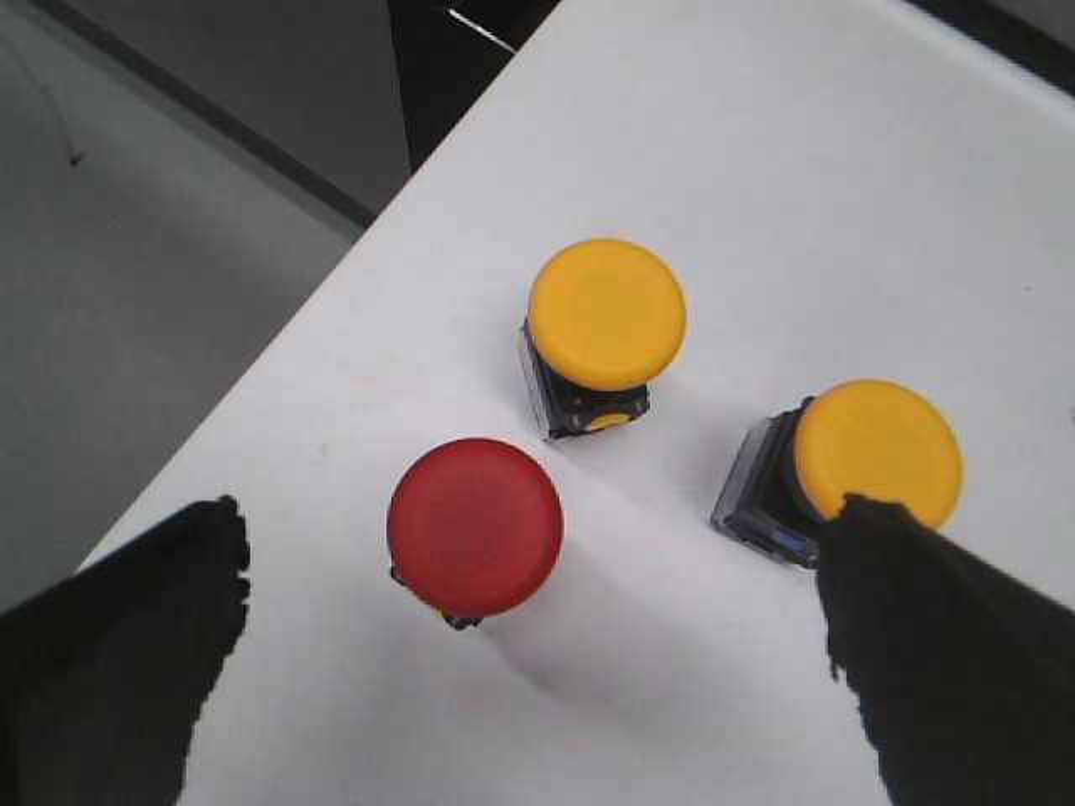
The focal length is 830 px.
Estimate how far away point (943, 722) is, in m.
0.09
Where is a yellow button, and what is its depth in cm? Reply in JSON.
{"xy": [607, 318], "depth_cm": 19.3}
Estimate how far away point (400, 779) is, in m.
0.23
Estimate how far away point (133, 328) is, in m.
1.00
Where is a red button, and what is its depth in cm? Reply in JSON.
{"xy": [476, 519], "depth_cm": 17.8}
